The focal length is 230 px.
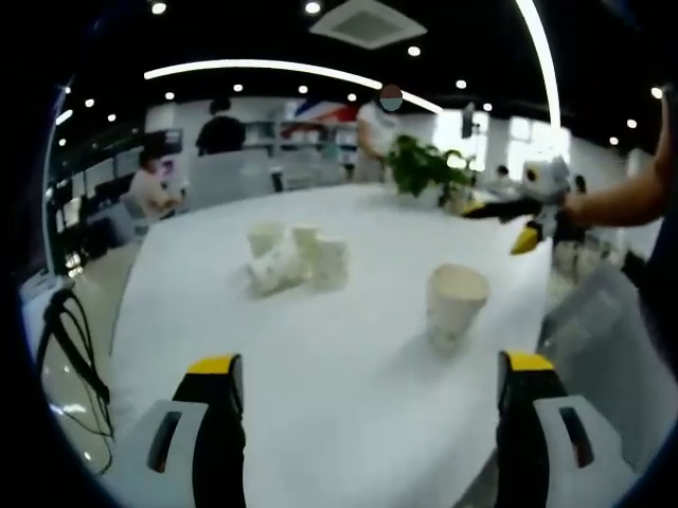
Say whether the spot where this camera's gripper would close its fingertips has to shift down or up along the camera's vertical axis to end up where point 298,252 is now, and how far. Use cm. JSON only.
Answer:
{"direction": "up", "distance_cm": 6.3}

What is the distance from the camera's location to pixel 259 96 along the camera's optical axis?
366.4 cm

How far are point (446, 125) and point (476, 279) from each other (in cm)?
584.0

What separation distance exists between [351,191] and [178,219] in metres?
0.901

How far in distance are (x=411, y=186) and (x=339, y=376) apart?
2.613 ft

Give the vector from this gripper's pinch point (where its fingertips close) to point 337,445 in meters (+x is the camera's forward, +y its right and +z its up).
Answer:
(0.025, -0.019, -0.113)

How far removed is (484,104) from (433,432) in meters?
5.707

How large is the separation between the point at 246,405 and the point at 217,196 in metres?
1.052

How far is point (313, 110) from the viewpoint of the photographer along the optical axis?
4.576m

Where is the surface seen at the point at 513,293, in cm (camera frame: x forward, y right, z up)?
(37.2, 29.9, -6.7)

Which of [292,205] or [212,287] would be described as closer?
[212,287]

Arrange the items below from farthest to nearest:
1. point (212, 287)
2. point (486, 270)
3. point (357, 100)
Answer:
point (357, 100) → point (486, 270) → point (212, 287)

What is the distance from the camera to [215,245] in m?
0.507

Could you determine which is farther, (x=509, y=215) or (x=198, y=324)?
(x=509, y=215)

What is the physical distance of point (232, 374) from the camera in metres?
0.080

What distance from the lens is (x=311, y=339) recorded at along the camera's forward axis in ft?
0.882

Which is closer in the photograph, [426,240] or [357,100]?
[426,240]

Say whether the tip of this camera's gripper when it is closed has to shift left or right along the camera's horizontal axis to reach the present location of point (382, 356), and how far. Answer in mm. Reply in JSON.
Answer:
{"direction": "right", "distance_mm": 27}

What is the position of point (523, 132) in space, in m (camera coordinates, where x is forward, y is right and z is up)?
(3.475, 3.613, 2.843)

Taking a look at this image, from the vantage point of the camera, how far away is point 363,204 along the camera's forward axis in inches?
36.32

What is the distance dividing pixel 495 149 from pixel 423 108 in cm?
217.6

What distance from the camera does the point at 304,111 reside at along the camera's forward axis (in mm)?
4465

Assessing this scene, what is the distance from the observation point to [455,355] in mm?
250

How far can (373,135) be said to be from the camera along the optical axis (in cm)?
150.8

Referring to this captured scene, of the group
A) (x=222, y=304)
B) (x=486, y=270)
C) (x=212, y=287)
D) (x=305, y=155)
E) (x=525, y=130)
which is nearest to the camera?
(x=222, y=304)

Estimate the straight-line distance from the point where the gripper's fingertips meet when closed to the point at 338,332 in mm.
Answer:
167

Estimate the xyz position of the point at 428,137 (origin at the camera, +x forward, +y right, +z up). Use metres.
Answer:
(5.026, 1.706, 3.163)
